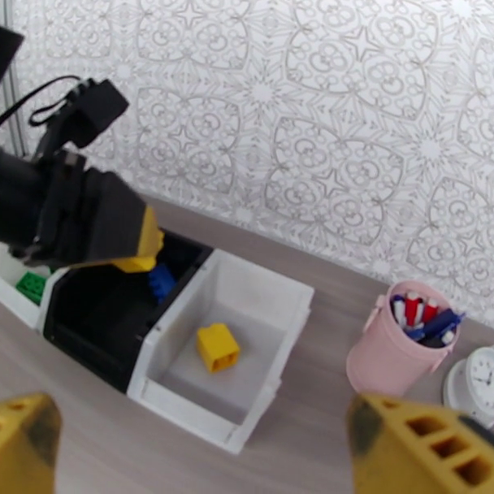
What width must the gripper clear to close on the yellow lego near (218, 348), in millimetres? 39 millimetres.
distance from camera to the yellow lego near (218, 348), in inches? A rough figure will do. 13 inches.
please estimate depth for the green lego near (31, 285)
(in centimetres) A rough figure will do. 40 centimetres.
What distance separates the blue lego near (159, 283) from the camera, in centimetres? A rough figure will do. 41 centimetres.
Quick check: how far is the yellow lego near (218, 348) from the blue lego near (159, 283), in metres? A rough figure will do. 0.11 metres.
